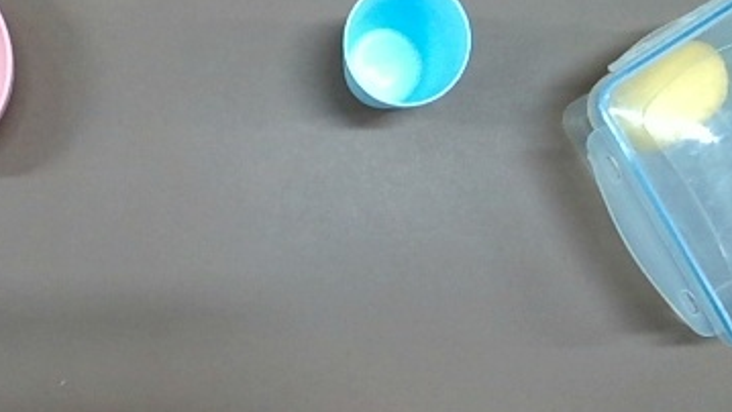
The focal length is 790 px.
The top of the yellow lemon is 7 cm above the tabletop.
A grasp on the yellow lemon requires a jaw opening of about 5 cm.
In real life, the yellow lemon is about 8 cm long.
